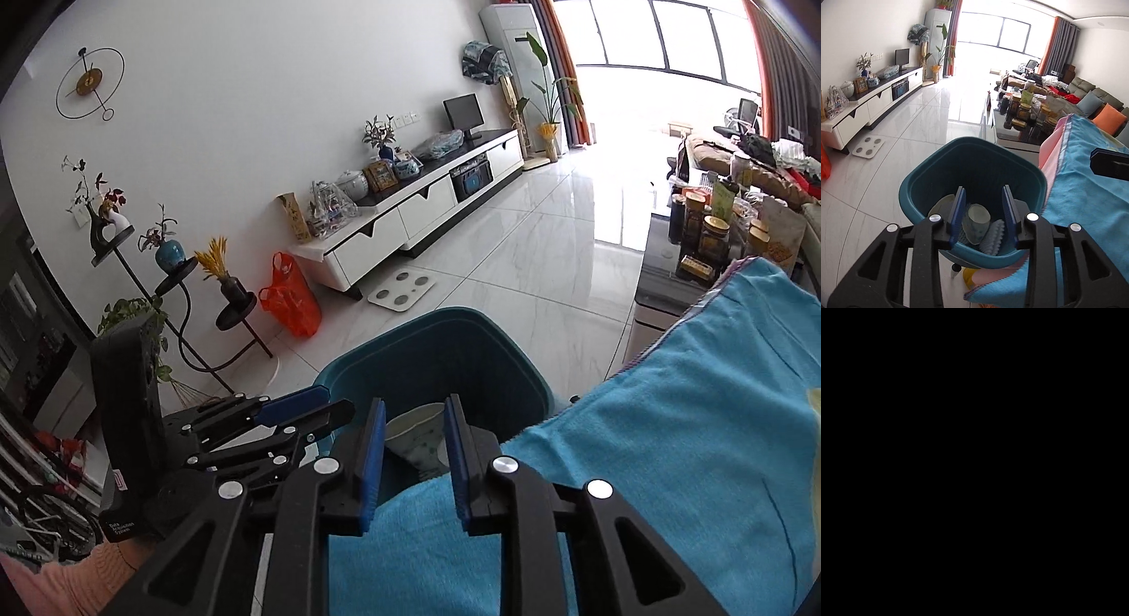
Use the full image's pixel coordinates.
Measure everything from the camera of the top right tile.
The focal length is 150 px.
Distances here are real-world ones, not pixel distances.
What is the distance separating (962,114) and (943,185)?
1.69 metres

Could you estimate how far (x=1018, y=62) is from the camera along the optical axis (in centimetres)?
397.3

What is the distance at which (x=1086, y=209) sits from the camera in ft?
0.40

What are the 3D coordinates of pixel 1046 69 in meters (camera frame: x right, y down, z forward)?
(1.722, -2.096, 2.827)

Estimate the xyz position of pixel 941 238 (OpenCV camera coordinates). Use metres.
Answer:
(-0.017, 0.042, 0.063)

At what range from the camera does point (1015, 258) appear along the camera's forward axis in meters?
0.12

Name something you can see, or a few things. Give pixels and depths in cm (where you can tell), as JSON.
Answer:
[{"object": "paper cup", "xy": [977, 220]}, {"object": "white bathroom scale", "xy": [868, 147], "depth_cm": 111.8}, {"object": "teal trash bin", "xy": [939, 166], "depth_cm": 24.4}, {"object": "white TV cabinet", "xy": [870, 106], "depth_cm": 119.6}, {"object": "blue towel", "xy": [1100, 189], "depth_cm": 15.0}, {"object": "cluttered coffee table", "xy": [1029, 114], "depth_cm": 96.8}]

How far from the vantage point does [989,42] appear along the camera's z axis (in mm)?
3686

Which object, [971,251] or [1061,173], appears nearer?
[971,251]

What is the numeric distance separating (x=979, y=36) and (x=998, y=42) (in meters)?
0.66

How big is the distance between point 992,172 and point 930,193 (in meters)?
0.13

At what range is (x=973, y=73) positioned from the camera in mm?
3952

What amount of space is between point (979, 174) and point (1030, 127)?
809 millimetres

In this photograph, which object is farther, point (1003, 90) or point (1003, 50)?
point (1003, 50)

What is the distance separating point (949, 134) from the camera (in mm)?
1477

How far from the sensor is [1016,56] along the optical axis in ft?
12.78

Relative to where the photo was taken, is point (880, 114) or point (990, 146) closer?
point (990, 146)

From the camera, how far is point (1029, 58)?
3856 millimetres
